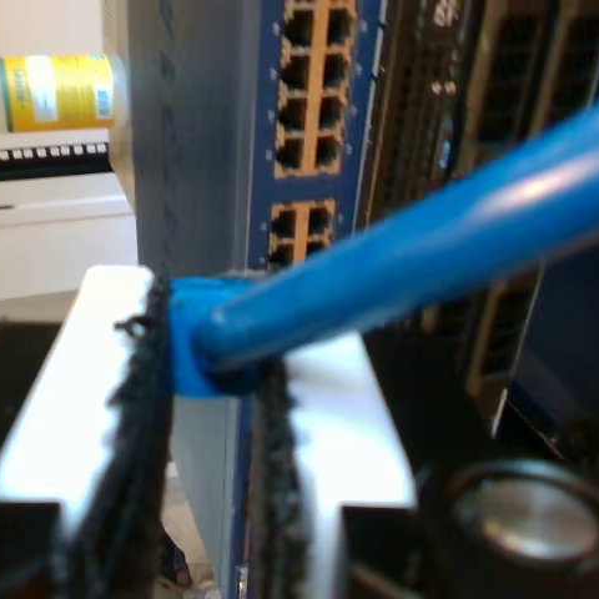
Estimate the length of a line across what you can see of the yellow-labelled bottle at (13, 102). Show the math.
Real span ≈ 6.3 cm
Edge pixels: (12, 58), (15, 132)
Span in the image = √((15 - 12)² + (132 - 58)²) = 74 px
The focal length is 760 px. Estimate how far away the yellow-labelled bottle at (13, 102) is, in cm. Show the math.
Distance = focal length · real span / span in the image = 760 · 6.3 / 74 = 64.7 cm
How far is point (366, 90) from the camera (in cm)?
26.3
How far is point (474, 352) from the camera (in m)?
0.313
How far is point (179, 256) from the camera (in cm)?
38.6
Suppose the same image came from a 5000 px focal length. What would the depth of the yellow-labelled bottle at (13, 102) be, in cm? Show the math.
Distance = focal length · real span / span in the image = 5000 · 6.3 / 74 = 425.7 cm
